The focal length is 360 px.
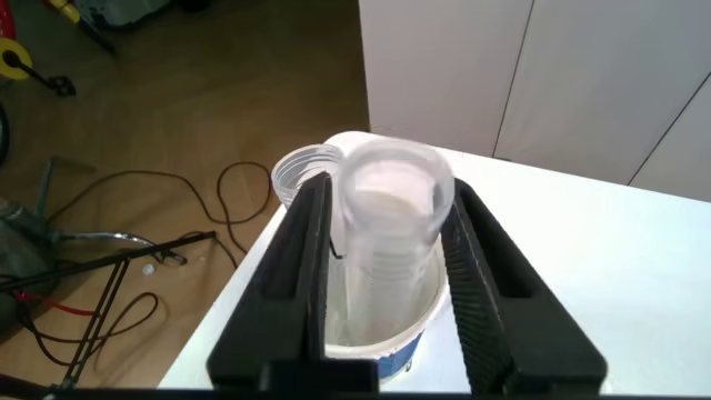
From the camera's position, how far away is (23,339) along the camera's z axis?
1.085m

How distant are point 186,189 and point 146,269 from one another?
344 mm

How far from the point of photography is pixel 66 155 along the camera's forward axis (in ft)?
5.341

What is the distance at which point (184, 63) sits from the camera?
197.4 cm

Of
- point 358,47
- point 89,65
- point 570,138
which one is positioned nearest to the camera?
point 570,138

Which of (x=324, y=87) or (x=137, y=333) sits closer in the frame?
(x=137, y=333)

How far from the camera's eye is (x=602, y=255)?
0.747ft

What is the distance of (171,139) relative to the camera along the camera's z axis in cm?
158.2

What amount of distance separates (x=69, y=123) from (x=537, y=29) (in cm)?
206.4

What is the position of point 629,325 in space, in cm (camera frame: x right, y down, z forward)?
(15.9, 7.2, 20.1)

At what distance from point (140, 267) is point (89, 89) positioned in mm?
1347

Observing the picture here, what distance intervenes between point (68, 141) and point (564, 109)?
6.742ft

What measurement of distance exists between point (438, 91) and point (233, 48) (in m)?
1.449

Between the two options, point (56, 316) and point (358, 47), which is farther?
point (358, 47)

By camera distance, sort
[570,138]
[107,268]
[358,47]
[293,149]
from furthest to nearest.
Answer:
1. [358,47]
2. [293,149]
3. [107,268]
4. [570,138]

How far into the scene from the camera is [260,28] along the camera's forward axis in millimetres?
2111

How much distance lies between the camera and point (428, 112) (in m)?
1.059

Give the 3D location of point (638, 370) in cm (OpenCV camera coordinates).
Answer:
(15.3, 9.1, 18.8)

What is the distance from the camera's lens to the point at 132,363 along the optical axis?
1.005m

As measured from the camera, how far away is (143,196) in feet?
4.573

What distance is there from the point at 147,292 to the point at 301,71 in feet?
3.935

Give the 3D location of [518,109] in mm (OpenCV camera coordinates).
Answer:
(484, -255, 1021)

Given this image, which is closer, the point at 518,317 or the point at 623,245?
the point at 518,317
